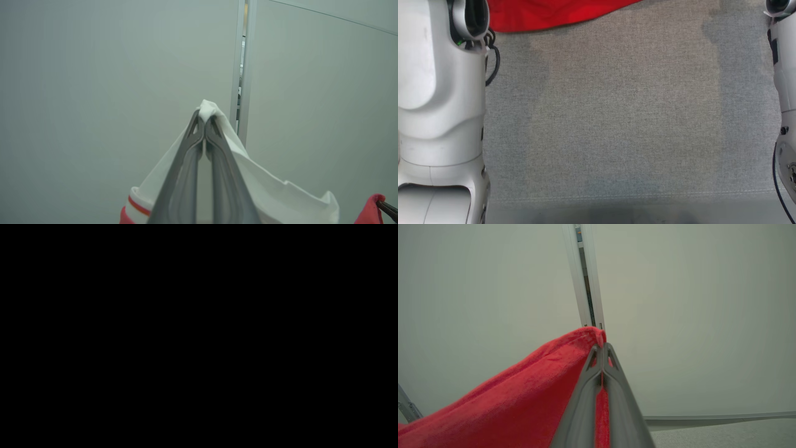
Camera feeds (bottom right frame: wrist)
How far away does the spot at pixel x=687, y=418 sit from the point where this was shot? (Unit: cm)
64.9 cm or so.

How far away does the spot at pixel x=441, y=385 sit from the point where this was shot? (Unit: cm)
72.1 cm or so.

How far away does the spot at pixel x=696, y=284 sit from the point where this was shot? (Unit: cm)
46.3 cm or so.

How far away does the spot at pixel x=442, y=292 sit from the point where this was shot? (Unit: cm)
56.4 cm or so.

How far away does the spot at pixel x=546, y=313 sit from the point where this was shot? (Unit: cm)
55.6 cm or so.

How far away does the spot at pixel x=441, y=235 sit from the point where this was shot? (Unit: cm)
49.0 cm or so.

